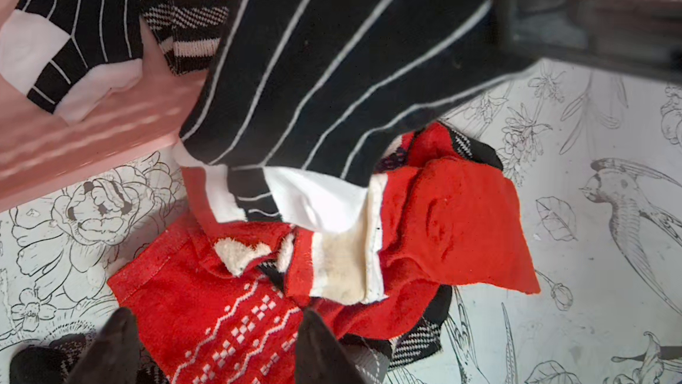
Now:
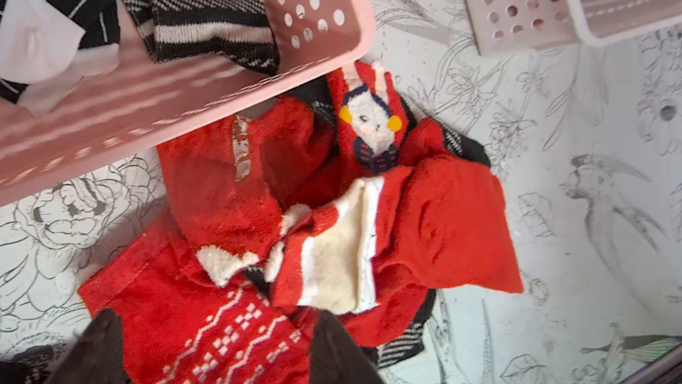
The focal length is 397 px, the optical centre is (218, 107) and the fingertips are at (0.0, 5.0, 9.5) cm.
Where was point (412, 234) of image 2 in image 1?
[419, 230]
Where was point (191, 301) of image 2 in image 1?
[210, 292]
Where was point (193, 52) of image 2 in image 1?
[208, 64]
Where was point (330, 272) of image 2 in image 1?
[339, 264]
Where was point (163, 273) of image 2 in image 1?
[184, 266]
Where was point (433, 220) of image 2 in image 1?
[441, 217]
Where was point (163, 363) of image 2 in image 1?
[185, 349]
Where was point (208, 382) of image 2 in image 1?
[226, 367]
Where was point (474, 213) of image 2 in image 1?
[484, 212]
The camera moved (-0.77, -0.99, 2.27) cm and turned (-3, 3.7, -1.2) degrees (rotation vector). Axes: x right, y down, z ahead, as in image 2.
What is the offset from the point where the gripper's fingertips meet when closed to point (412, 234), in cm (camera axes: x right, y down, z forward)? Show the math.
Match in image 1: (419, 230)
Lens distortion: small
Corrected for the turn = (419, 230) rotated by (3, -3.7, 1.2) degrees = (383, 208)
Parallax in x = 383 - 412 = -29 px
Pixels from centre = 383 - 218 = 165 px
Depth = (focal length * move right - pixels from centre * move ahead) / parallax = (397 * (-0.77) - 165 * 2.27) / (-29) = (-305.69 - 374.55) / (-29) = -680.24 / (-29) = 23.5 cm
Right of the camera: about 11.5 cm
Down from the camera: about 7.1 cm
From the fingertips = (right, down, depth) - fingertips = (11.5, 7.1, 23.5) - (0.0, 5.0, 9.5) = (11.5, 2.1, 14.0) cm
Between the fingers? no
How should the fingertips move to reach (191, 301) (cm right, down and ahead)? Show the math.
Match in image 1: (210, 292)
Lens distortion: small
Corrected for the turn = (210, 292) rotated by (3, -3.7, 1.2) degrees = (181, 267)
Parallax in y = 267 - 301 = -34 px
Pixels from centre = 267 - 107 = 160 px
Depth = (focal length * move down - pixels from centre * move ahead) / parallax = (397 * (-0.99) - 160 * 2.27) / (-34) = (-393.03 - 363.2) / (-34) = -756.23 / (-34) = 22.2 cm
Right of the camera: about -1.5 cm
Down from the camera: about 10.2 cm
From the fingertips = (right, down, depth) - fingertips = (-1.5, 10.2, 22.2) - (0.0, 5.0, 9.5) = (-1.5, 5.2, 12.7) cm
Between the fingers? no
